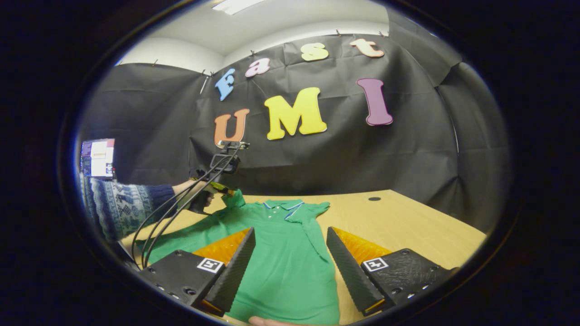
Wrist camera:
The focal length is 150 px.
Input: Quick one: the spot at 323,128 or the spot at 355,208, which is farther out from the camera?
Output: the spot at 323,128
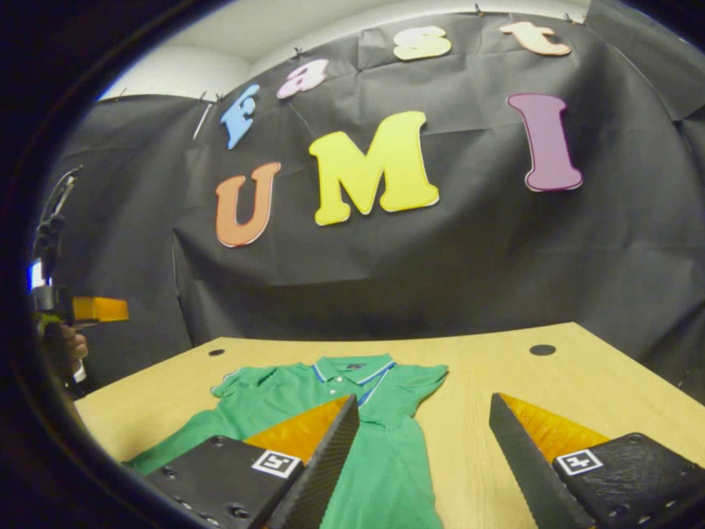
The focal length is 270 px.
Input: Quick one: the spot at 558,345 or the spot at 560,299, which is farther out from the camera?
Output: the spot at 560,299
